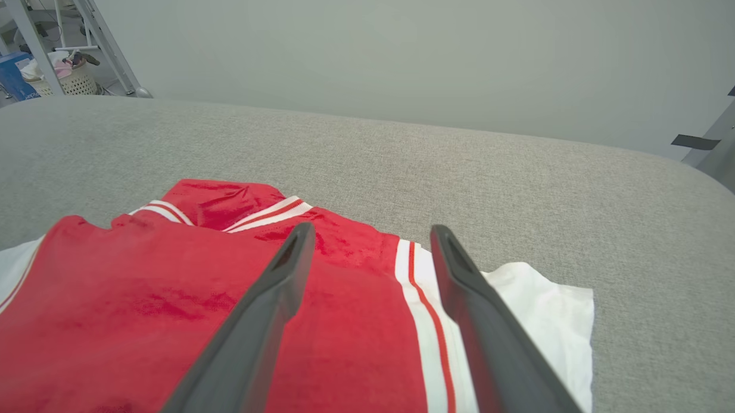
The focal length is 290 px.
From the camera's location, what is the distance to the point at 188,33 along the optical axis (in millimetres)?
578

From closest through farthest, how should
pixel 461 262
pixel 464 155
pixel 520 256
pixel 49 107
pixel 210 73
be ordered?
pixel 461 262 < pixel 520 256 < pixel 464 155 < pixel 49 107 < pixel 210 73

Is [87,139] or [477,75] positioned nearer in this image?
[87,139]

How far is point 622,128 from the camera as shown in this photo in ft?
1.581

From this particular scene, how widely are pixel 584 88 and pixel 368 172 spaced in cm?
41.4

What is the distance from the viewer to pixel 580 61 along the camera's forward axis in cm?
43.3

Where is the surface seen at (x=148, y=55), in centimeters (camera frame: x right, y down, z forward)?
(-50.7, -35.1, 64.6)

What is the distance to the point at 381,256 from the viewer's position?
0.662ft

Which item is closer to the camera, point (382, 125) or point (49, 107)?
point (382, 125)

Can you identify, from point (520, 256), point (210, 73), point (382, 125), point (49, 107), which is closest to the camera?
point (520, 256)

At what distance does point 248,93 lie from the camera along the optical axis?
64.8cm

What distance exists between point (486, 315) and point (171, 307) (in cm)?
15.1

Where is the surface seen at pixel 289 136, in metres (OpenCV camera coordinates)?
(-0.090, -0.080, 0.332)

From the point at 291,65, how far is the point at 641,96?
59.5 centimetres

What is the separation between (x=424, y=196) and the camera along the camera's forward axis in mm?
258

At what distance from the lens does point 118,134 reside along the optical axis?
1.099ft

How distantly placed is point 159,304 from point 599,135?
0.643 meters

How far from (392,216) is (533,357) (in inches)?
7.10

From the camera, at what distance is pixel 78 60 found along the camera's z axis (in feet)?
3.819

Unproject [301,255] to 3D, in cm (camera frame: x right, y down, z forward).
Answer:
(-2.1, 1.6, 9.1)

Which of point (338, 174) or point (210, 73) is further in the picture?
point (210, 73)

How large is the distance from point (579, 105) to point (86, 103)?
779mm

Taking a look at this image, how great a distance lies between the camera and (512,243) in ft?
0.732
